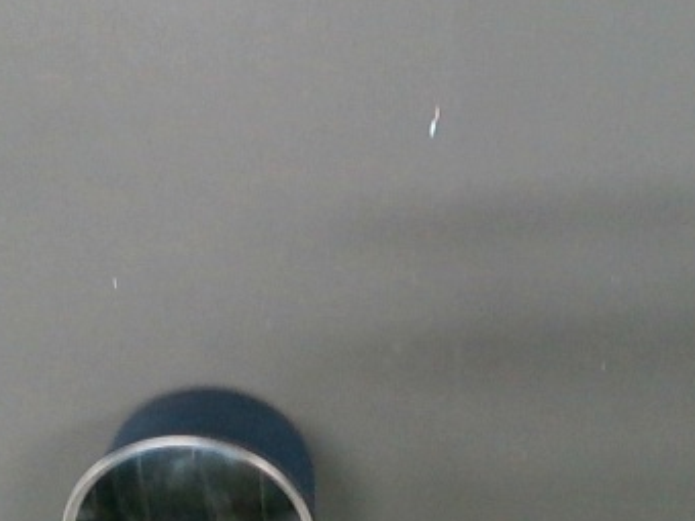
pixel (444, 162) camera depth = 21 inches
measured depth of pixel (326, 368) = 22 inches
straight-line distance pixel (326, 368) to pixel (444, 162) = 7 inches
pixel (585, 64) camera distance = 20 inches
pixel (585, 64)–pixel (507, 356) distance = 8 inches
